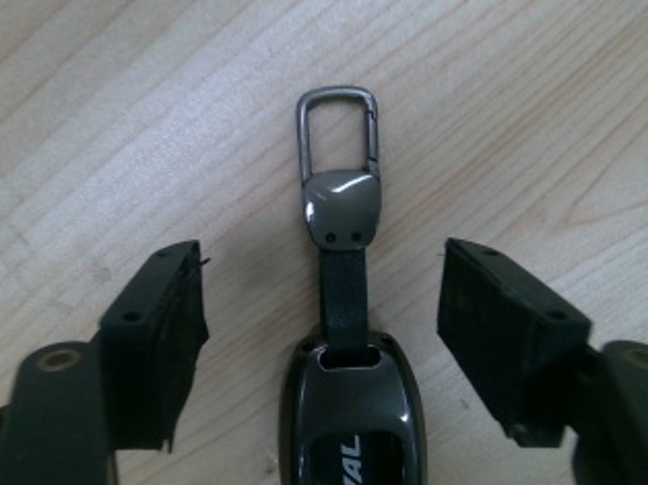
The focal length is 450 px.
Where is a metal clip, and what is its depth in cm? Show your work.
Position in the image: (341, 190)
Edge pixels: (335, 87), (343, 247)
Apparent span = √((343 - 335)² + (247 - 87)²) = 160 px
True span ≈ 4.3 cm
Depth = focal length · true span / apparent span = 450 · 4.3 / 160 = 12.1 cm
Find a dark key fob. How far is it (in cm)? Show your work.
Position in the image: (351, 415)
Edge pixels: (281, 413), (422, 413)
Apparent span = 422 - 281 = 141 px
True span ≈ 3.5 cm
Depth = focal length · true span / apparent span = 450 · 3.5 / 141 = 11.2 cm
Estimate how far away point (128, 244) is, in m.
0.131
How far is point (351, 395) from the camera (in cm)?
11.3
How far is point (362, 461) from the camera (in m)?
0.111
